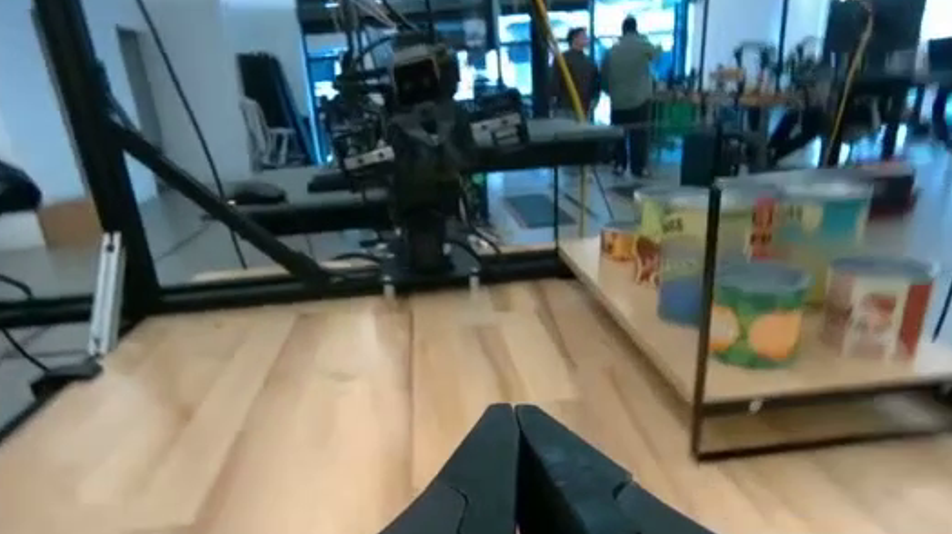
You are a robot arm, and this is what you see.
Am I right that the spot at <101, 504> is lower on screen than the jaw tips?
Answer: yes
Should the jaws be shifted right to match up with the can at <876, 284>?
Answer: yes
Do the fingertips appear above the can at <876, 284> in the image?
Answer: no
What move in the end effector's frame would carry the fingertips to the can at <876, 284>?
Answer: right 10.4 in / down 2.2 in / forward 11.0 in
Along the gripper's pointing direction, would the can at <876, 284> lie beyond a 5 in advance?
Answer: yes
